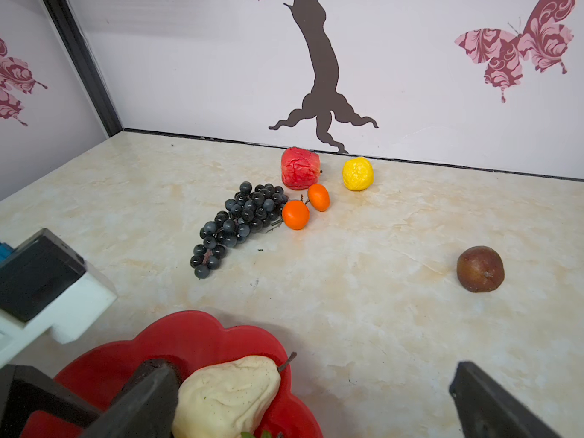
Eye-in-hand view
If the robot picked up the bowl at (187, 338), it would carry it to the lemon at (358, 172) by moving it to the right in the frame.
The vertical direction in the picture that takes the lemon to the bowl at (187, 338) is down.
Pushing the bowl at (187, 338) to the lemon moves it, in depth from the camera, farther
